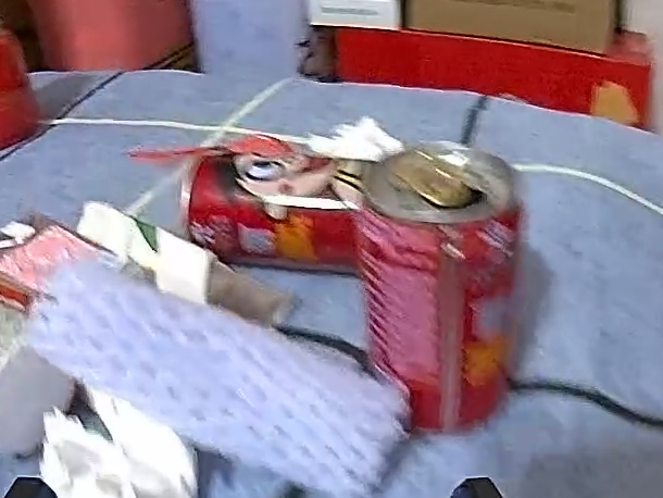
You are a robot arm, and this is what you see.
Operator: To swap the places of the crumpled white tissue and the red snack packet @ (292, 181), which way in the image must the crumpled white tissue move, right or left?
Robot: Right
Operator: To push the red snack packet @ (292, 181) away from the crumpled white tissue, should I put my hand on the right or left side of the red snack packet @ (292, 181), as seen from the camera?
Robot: Left
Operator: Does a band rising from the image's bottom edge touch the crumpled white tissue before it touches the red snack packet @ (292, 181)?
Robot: Yes
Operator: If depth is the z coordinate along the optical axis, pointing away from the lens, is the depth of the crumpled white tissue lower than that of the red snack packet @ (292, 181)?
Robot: Yes
